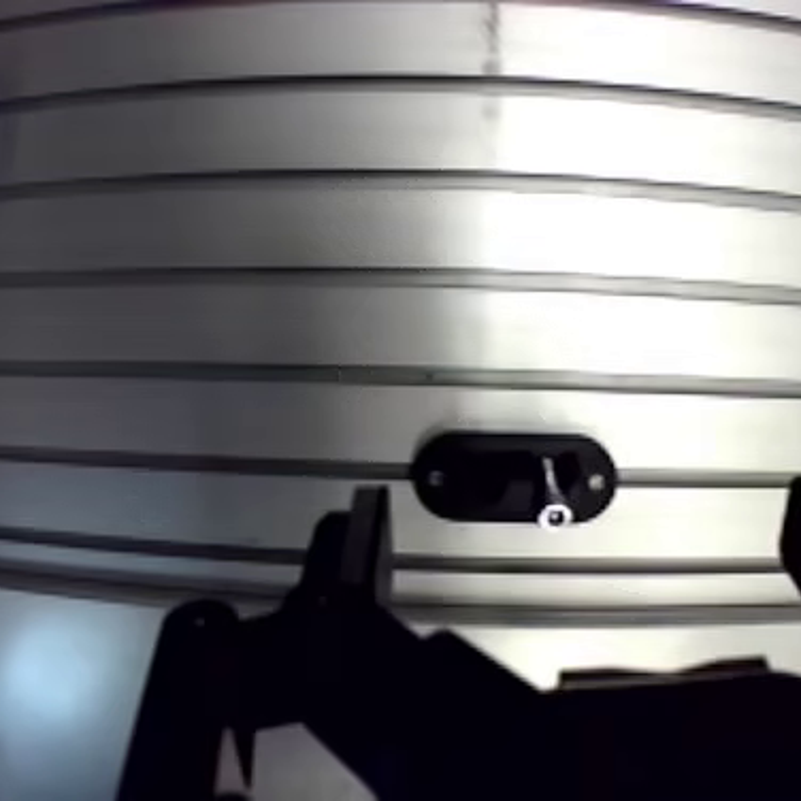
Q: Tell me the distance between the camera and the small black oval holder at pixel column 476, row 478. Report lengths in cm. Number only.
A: 41.0
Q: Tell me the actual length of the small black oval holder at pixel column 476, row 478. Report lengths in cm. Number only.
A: 10.7
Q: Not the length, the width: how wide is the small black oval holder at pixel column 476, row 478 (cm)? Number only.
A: 4.5
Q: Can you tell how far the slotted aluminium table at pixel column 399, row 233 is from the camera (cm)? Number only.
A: 40.2
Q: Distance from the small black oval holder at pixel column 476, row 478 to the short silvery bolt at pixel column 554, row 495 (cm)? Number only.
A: 4.8
